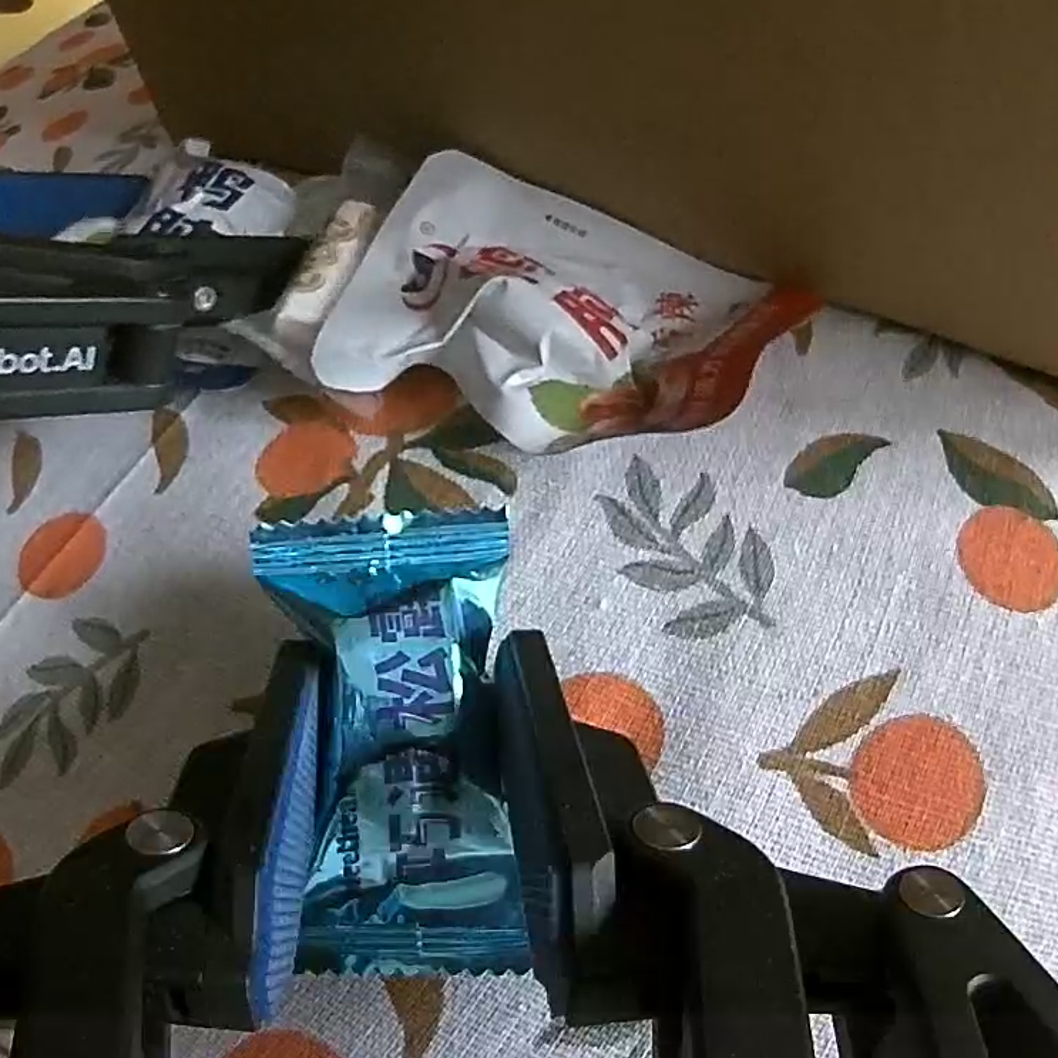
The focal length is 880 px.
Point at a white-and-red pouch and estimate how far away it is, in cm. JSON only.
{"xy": [568, 325], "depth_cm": 15.4}
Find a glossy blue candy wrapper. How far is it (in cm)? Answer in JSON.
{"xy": [410, 883], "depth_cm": 9.8}
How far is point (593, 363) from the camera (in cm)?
15.4
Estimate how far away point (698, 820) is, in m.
0.077
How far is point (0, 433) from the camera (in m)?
0.193
